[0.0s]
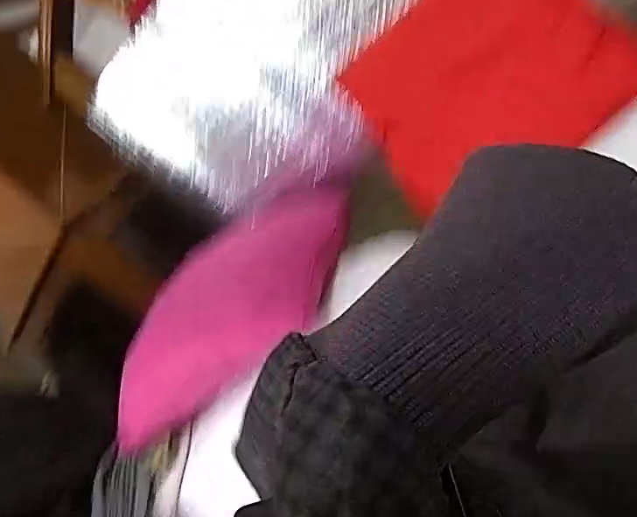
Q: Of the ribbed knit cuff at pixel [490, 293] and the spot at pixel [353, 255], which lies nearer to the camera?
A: the ribbed knit cuff at pixel [490, 293]
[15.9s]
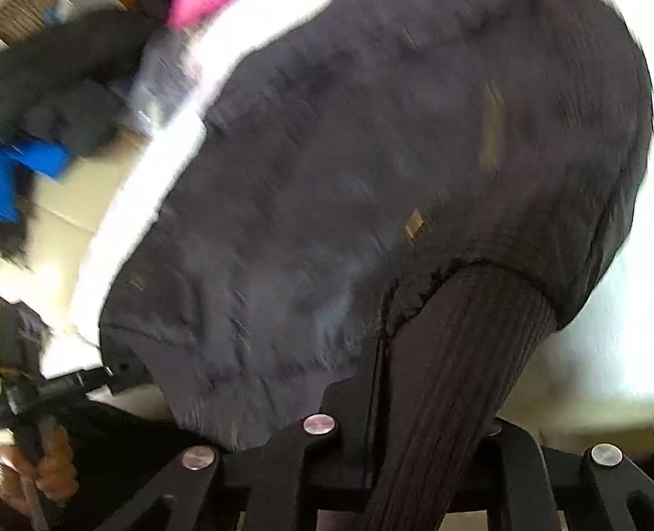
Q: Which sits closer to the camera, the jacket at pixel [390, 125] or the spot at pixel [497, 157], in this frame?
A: the spot at pixel [497, 157]
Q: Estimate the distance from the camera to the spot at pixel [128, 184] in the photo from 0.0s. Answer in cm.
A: around 100.5 cm
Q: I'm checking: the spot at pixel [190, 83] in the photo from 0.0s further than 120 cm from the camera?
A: nope
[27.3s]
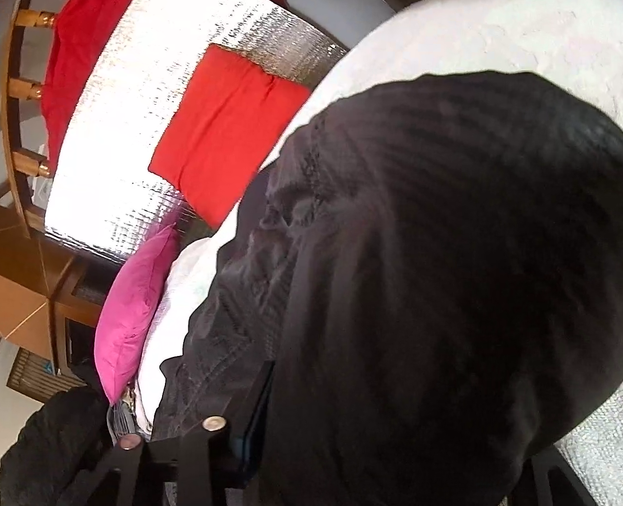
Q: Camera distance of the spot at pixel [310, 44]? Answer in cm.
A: around 66.4 cm
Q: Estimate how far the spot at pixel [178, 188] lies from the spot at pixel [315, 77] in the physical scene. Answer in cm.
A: around 48.1 cm
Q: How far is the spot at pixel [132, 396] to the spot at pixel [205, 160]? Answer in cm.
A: around 60.9 cm
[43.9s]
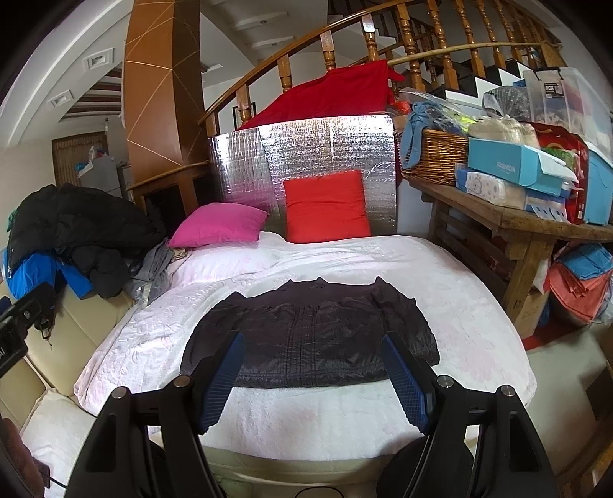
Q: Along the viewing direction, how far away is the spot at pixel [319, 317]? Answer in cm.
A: around 47.4 cm
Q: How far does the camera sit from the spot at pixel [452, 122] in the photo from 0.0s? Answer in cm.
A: around 66.3 cm
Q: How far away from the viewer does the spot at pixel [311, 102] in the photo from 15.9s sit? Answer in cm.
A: around 32.8 cm
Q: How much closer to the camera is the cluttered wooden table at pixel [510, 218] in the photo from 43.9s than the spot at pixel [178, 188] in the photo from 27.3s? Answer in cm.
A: 31.2 cm
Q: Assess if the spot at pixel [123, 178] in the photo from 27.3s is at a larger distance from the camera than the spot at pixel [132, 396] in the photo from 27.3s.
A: yep
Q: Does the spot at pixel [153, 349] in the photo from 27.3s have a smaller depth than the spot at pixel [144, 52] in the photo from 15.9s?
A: yep
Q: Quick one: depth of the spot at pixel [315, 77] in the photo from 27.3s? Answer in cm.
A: around 72.3 cm
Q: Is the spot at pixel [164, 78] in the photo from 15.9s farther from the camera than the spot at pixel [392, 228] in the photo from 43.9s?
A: nope
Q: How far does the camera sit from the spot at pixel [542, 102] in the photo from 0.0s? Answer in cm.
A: around 57.7 cm
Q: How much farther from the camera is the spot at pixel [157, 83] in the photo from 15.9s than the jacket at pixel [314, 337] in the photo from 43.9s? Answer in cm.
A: 37.4 cm
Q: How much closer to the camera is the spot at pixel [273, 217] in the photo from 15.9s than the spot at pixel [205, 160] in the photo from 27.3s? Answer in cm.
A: 36.9 cm
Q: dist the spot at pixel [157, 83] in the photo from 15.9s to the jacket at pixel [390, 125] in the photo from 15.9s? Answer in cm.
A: around 78.7 cm
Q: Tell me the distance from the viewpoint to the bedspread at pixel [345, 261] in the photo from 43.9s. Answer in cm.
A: around 79.6 cm
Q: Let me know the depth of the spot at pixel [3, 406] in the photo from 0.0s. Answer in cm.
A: around 75.7 cm
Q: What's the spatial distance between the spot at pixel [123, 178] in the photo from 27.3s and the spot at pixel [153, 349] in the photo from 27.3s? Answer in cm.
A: around 53.8 cm
